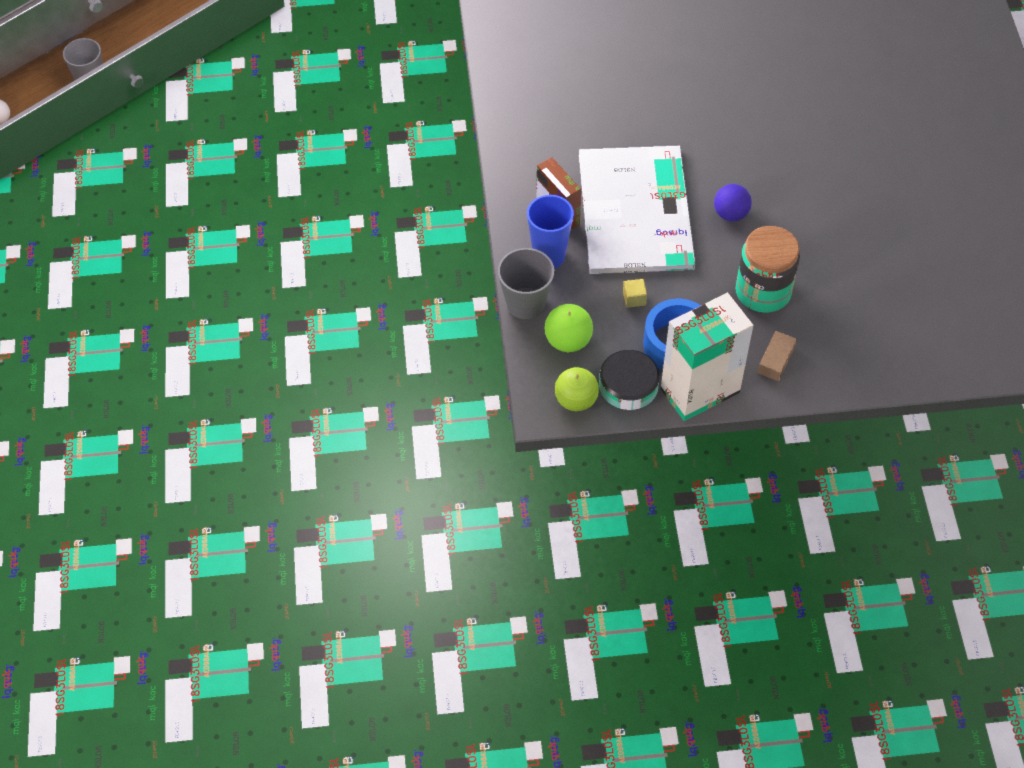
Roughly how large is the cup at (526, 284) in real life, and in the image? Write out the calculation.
True span ~ 10.2 cm
Edge pixels: (526, 248), (526, 318)
Span in pixels = 318 - 248 = 70 px
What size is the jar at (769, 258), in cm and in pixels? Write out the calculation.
True span ~ 12.6 cm
Edge pixels: (758, 310), (777, 227)
Span in pixels = sqrt((777 - 758)**2 + (310 - 227)**2) = 85 px
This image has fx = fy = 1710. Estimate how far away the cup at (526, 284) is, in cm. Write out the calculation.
Distance from the camera = focal length * true span / span in pixels = 1710 * 10.2 / 70 = 249.2 cm
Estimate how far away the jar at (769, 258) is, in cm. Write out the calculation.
Distance from the camera = focal length * true span / span in pixels = 1710 * 12.6 / 85 = 253.5 cm
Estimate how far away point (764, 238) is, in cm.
245.8
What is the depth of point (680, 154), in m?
2.671
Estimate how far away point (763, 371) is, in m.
2.458
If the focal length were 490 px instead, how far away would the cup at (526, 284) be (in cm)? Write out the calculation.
Distance from the camera = focal length * true span / span in pixels = 490 * 10.2 / 70 = 71.4 cm
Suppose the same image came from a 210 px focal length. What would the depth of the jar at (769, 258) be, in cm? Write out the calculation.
Distance from the camera = focal length * true span / span in pixels = 210 * 12.6 / 85 = 31.1 cm
